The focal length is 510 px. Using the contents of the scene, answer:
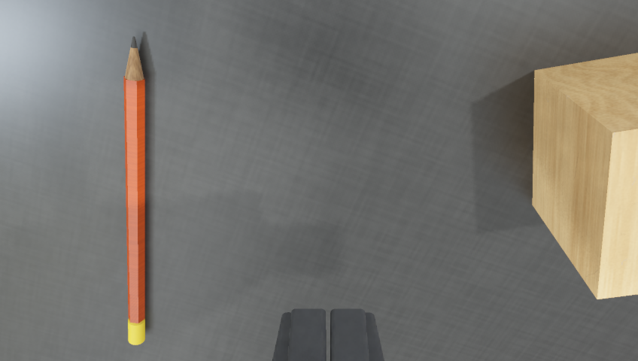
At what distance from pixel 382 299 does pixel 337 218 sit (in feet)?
0.151

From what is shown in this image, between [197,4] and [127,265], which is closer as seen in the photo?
[197,4]

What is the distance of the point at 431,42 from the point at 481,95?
0.087 ft

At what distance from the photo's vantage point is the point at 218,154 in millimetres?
190

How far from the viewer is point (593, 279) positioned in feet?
0.499

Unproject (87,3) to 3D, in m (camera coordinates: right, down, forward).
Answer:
(-0.074, -0.057, 0.166)

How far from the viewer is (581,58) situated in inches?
6.77

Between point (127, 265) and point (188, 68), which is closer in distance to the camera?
point (188, 68)

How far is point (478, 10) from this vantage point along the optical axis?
0.165 metres

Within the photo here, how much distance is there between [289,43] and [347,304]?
0.115m

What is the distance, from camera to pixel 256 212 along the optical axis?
20.2 centimetres

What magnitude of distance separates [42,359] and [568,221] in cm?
23.5

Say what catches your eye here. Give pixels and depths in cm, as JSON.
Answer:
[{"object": "pencil", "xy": [135, 192], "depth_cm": 19.1}]

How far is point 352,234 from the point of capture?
0.207 m

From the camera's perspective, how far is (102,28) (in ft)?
0.555

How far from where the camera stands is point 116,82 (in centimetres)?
17.8

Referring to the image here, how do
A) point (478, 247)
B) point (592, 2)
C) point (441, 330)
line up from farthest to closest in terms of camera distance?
point (441, 330) → point (478, 247) → point (592, 2)

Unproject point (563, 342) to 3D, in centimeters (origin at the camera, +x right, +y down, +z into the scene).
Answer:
(11.1, 7.3, 23.3)
